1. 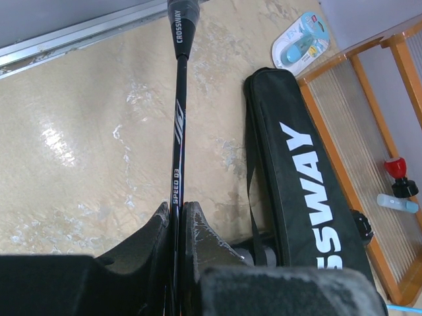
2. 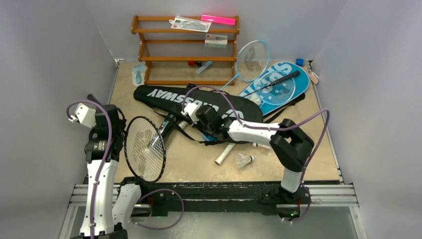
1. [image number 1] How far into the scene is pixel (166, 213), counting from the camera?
Seen from the camera, pixel (166, 213) lies at a depth of 124 millimetres.
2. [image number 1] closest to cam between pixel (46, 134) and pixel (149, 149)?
Between pixel (46, 134) and pixel (149, 149), the one that comes first in depth is pixel (46, 134).
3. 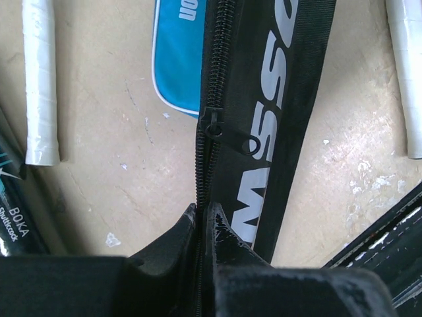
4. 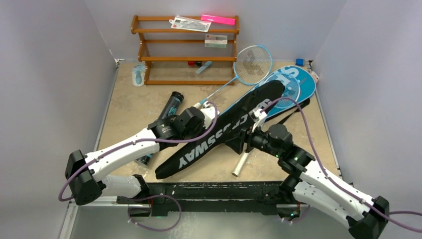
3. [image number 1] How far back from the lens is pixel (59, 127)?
The depth of pixel (59, 127) is 316 millimetres.
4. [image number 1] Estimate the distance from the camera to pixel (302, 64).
The distance from the camera to pixel (302, 64) is 509 millimetres.
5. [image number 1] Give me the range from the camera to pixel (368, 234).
The distance between the camera and pixel (368, 234) comes out to 464 millimetres.
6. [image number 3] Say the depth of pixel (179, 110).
Seen from the camera, pixel (179, 110) lies at a depth of 293 millimetres.
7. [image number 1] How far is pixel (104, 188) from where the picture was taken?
Relative to the camera, pixel (104, 188) sits at a depth of 334 millimetres.
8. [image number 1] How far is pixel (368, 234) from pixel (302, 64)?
The distance of pixel (368, 234) from pixel (302, 64) is about 308 millimetres.
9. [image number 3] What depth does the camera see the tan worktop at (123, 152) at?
The tan worktop at (123, 152) lies at roughly 305 millimetres from the camera.
